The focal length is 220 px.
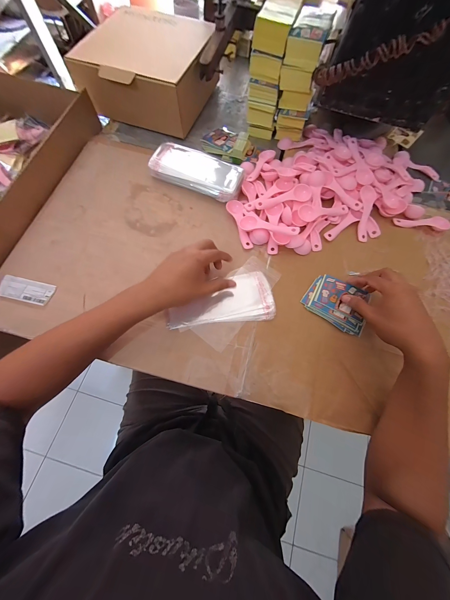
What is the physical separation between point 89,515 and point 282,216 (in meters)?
0.52

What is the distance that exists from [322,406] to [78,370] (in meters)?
0.38

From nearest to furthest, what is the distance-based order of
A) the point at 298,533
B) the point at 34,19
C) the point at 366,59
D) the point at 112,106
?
the point at 366,59 → the point at 112,106 → the point at 298,533 → the point at 34,19

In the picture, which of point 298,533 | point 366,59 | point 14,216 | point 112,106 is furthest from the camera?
point 298,533

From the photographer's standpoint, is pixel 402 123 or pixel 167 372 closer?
pixel 167 372

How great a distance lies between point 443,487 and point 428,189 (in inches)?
23.06

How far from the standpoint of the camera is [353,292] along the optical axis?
401mm

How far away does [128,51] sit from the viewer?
48.4cm

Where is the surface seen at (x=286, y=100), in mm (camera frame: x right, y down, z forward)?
(131, -426, 470)

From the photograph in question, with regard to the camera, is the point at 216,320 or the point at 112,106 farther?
the point at 112,106

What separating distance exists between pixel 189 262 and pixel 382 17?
446 millimetres

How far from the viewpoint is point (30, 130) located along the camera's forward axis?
20.78 inches

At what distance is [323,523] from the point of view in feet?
3.21

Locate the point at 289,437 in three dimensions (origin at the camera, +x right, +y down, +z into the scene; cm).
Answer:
(15.3, 32.7, 52.2)

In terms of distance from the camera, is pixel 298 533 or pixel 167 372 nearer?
pixel 167 372

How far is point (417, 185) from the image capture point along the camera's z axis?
500mm

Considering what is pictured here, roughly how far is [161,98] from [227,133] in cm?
15.7

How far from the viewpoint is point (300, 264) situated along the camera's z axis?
0.43 m

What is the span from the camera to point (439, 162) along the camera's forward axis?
21.50 inches

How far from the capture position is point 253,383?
360 millimetres

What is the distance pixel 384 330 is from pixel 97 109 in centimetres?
76.3

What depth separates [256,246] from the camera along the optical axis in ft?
1.42

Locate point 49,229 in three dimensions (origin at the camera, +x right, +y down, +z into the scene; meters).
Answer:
(-0.343, -0.138, 0.429)
